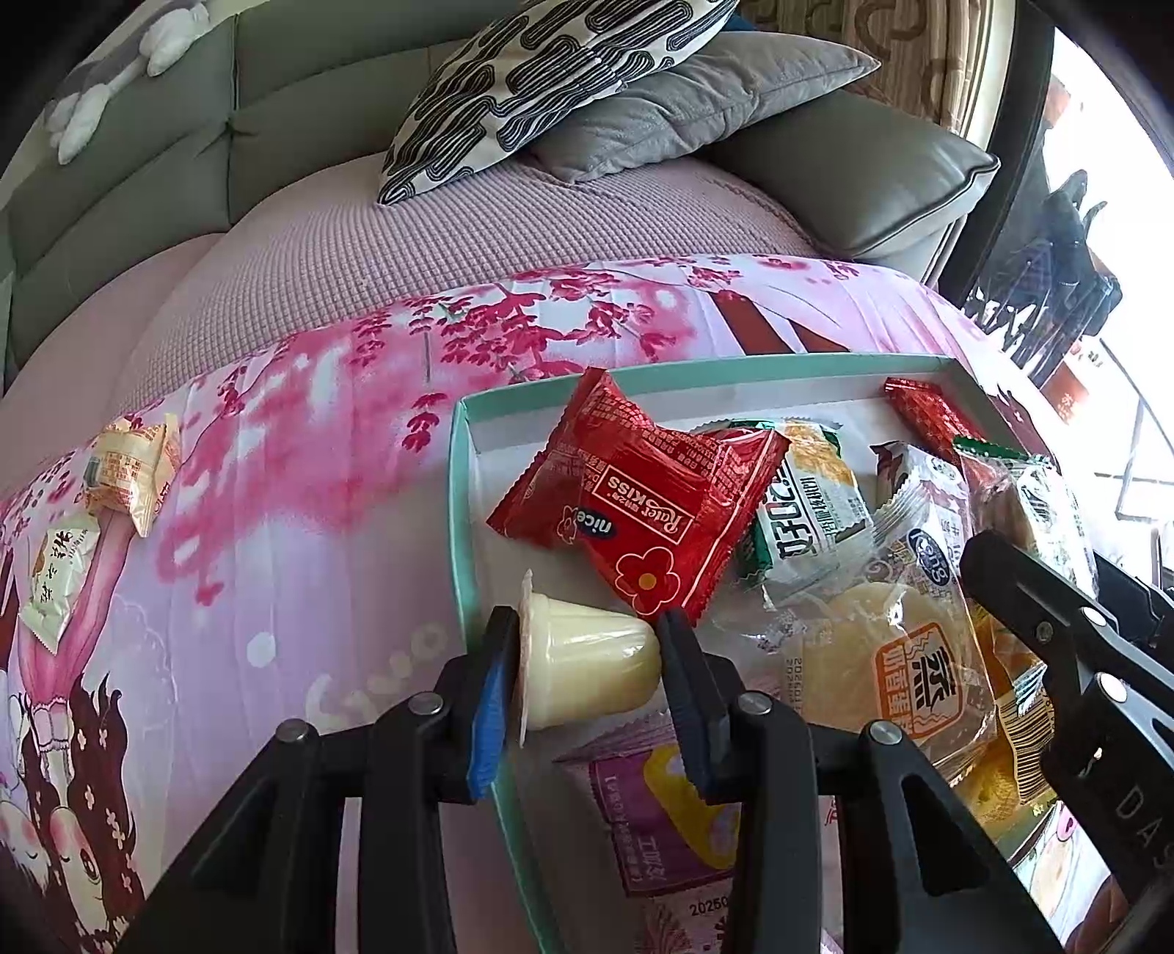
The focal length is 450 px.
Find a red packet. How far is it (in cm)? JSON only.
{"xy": [658, 505], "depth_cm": 12.1}
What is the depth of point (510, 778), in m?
0.113
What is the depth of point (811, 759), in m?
0.060
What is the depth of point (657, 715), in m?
0.110
